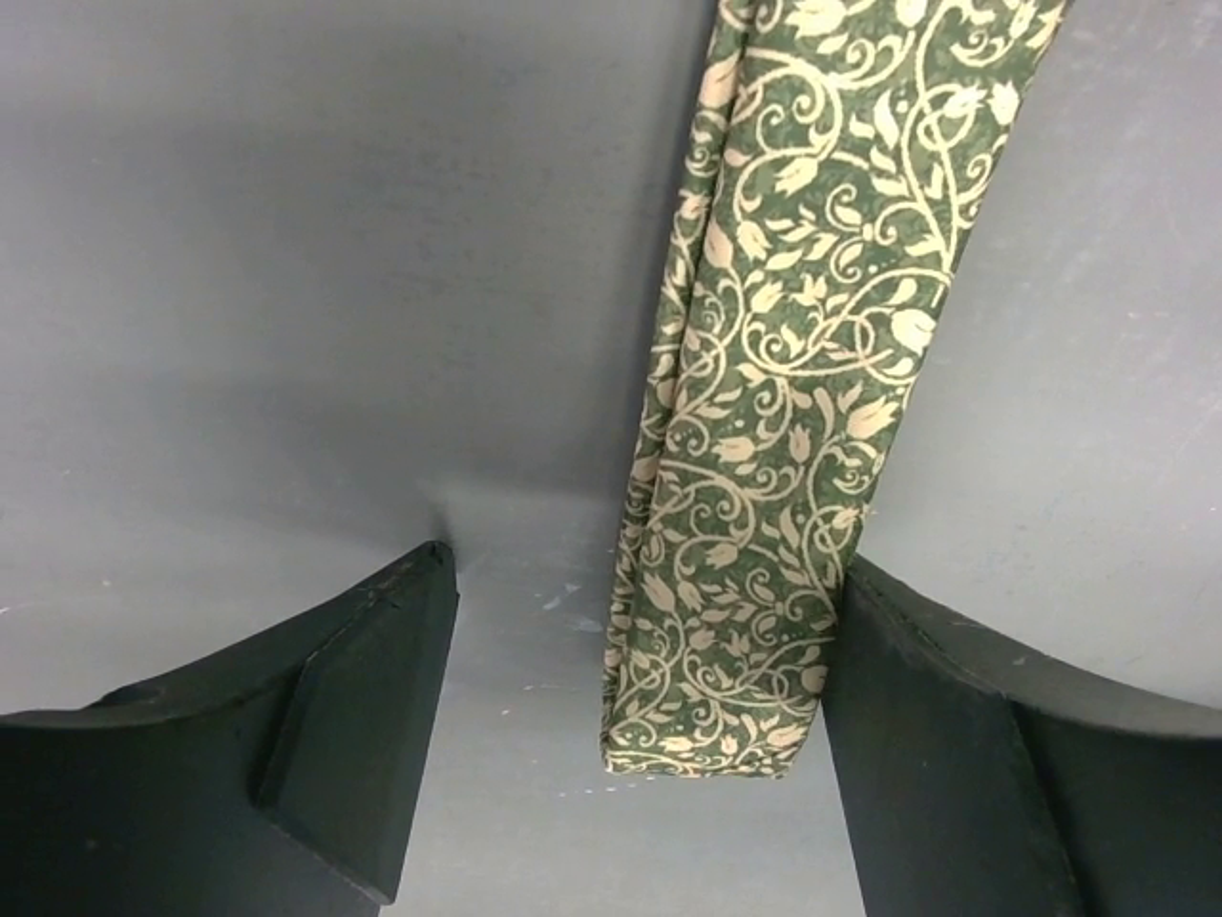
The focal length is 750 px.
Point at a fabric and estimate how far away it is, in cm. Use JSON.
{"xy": [850, 128], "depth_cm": 8.7}
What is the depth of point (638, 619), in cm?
12.5
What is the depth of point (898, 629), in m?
0.096
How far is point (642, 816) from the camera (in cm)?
21.9
